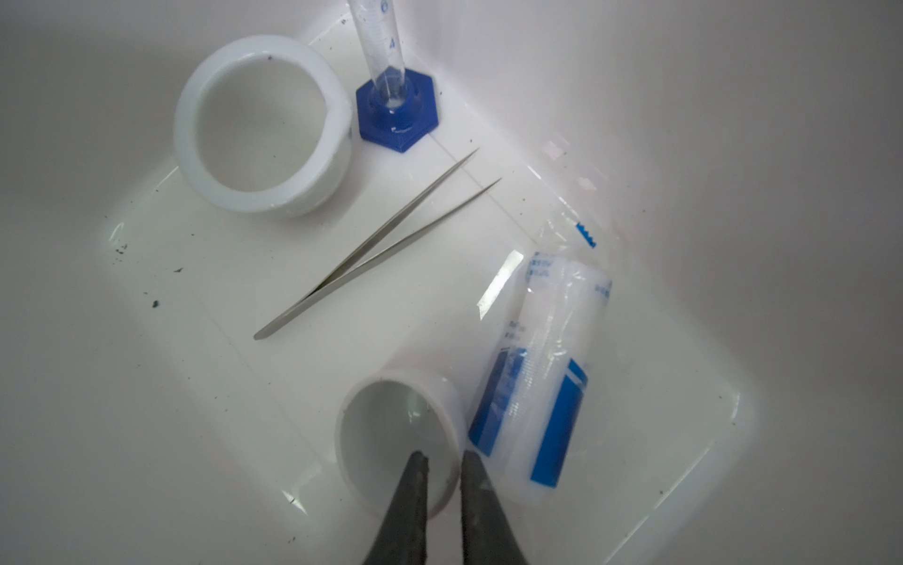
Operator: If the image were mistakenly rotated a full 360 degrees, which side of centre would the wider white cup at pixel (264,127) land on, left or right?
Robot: Left.
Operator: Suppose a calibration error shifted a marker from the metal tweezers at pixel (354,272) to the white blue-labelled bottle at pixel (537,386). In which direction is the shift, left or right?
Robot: Right.
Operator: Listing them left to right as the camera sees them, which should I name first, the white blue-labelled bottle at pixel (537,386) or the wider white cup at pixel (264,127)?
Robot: The wider white cup.
